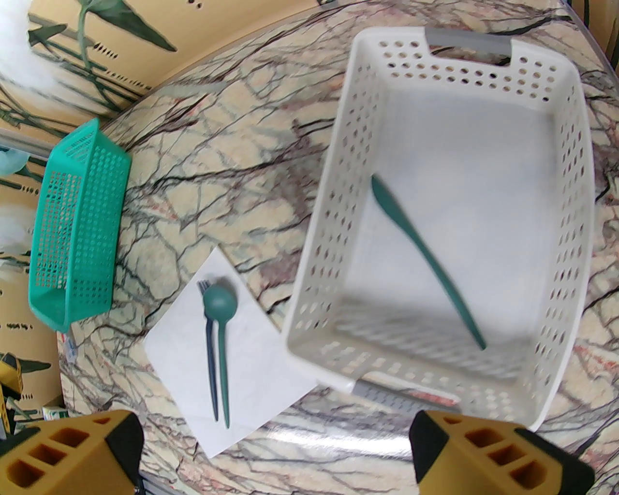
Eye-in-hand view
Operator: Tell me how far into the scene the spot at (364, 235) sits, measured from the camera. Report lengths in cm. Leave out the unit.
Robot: 29.4
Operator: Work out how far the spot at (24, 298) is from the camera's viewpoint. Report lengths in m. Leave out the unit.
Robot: 0.623
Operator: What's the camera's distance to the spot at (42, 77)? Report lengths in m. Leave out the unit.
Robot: 0.429
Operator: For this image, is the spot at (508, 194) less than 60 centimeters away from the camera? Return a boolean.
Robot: true
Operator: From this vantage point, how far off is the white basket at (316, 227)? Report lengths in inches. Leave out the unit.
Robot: 9.3
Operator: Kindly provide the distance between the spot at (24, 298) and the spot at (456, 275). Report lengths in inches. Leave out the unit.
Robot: 35.3
